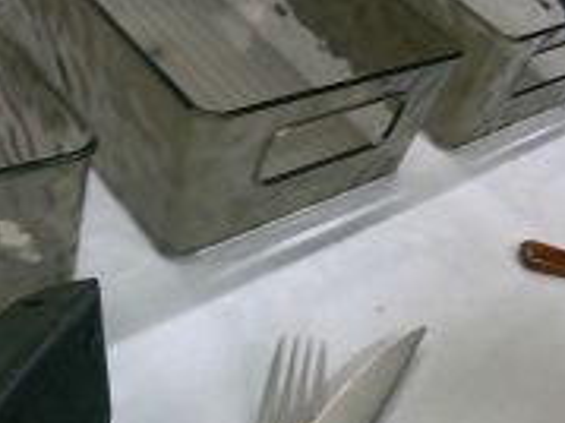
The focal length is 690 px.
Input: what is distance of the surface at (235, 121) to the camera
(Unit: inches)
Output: 9.5 inches, roughly.
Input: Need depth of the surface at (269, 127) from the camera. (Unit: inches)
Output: 10.2 inches from the camera.
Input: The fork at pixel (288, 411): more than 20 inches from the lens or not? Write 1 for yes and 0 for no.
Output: 0
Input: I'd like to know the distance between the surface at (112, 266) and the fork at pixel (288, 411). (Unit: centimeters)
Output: The distance is about 9.2 centimeters.
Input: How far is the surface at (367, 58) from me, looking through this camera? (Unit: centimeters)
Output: Depth: 36.7 centimeters.
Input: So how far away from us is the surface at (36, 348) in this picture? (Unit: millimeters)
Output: 78 millimeters, roughly.
